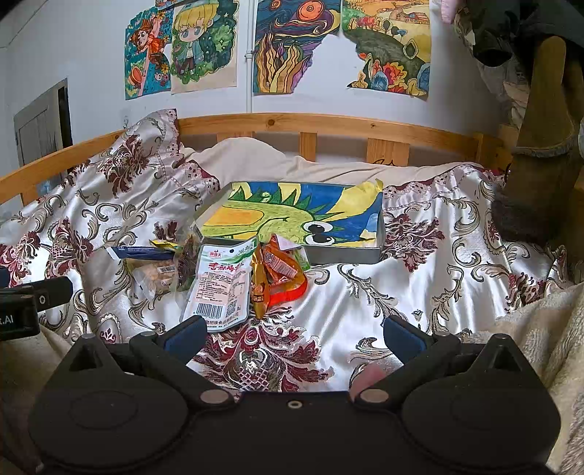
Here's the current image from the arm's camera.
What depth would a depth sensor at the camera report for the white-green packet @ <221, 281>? From the look of it, the white-green packet @ <221, 281> is 356 mm from the camera.
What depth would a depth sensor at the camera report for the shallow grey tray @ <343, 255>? From the look of it, the shallow grey tray @ <343, 255> is 391 mm from the camera.
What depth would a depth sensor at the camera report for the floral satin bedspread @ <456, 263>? From the look of it, the floral satin bedspread @ <456, 263> is 386 mm from the camera.
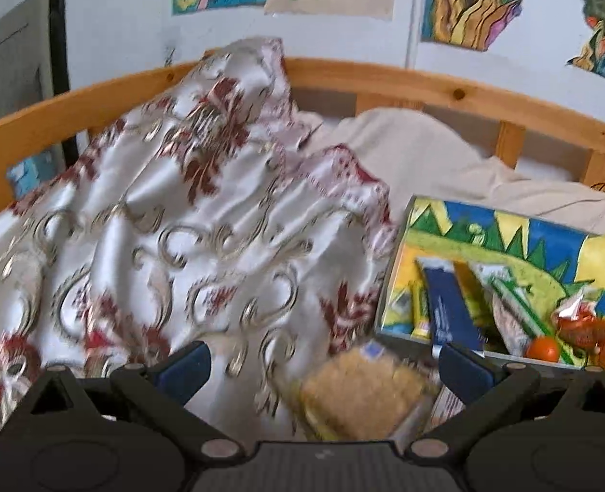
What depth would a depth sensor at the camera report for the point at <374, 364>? From the look of it, the point at <374, 364> is 280 mm from the camera.
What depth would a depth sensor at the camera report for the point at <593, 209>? From the look of it, the point at <593, 209> is 445 mm from the camera.
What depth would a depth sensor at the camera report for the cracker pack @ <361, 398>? From the look of it, the cracker pack @ <361, 398> is 245 mm from the camera.
